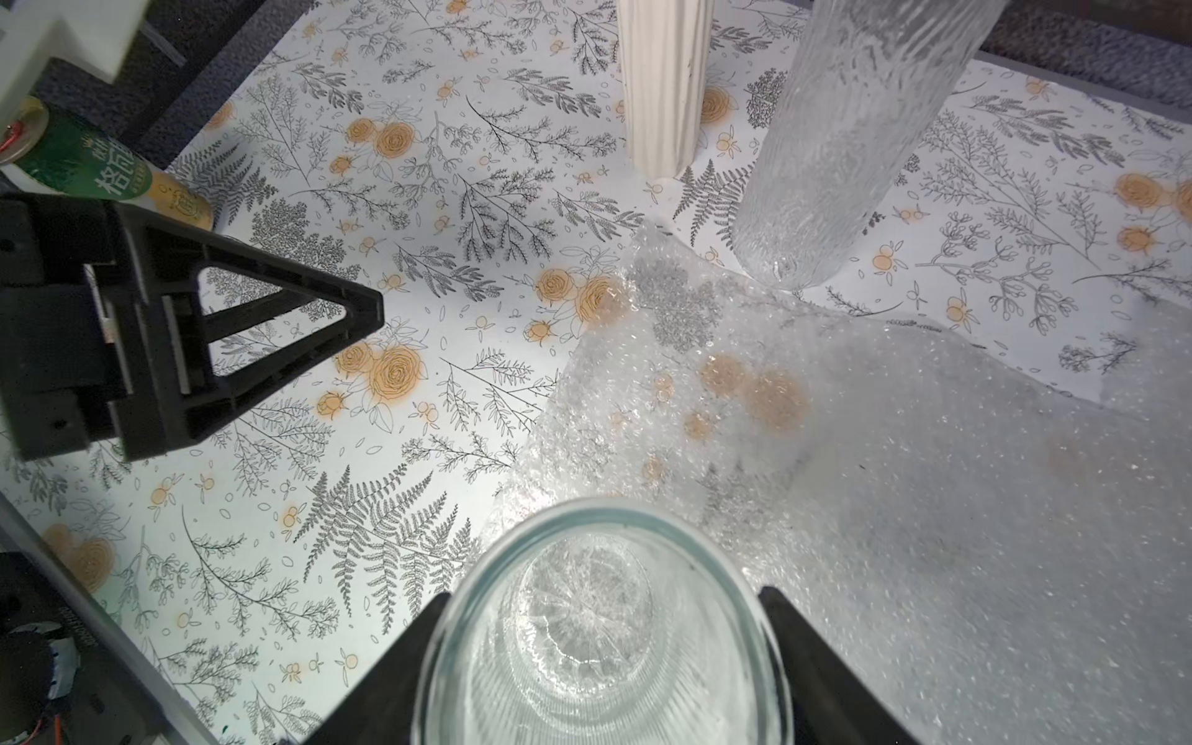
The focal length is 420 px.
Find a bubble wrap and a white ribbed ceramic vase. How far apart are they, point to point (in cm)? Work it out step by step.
Bubble wrap: pixel (958, 510), depth: about 25.5 cm
White ribbed ceramic vase: pixel (664, 27), depth: about 24.4 cm
Difference in the image plane: about 32.3 cm
Depth difference = 25.5 - 24.4 = 1.1 cm
Total distance = sqrt(difference in the image plane^2 + depth difference^2) = sqrt(32.3^2 + 1.1^2) = 32.3 cm
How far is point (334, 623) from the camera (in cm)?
28.2
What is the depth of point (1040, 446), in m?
0.26
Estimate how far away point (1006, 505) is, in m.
0.25
